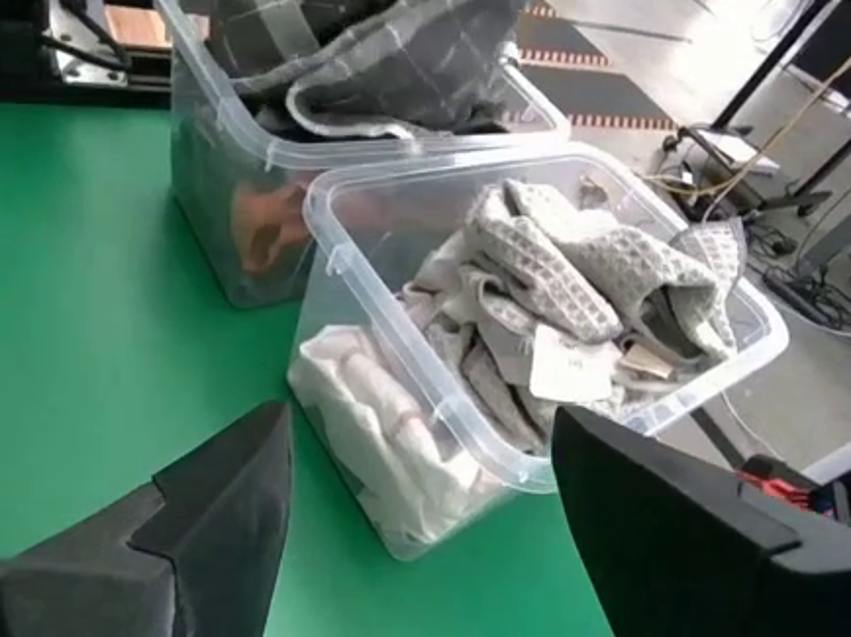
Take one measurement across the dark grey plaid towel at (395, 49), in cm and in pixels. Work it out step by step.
True size ~ 14.3 cm
Edges: (212, 49), (500, 49)
Size in the image = 500 - 212 = 288 px
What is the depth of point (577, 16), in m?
3.665
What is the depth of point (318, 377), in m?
0.290
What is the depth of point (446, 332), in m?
0.272
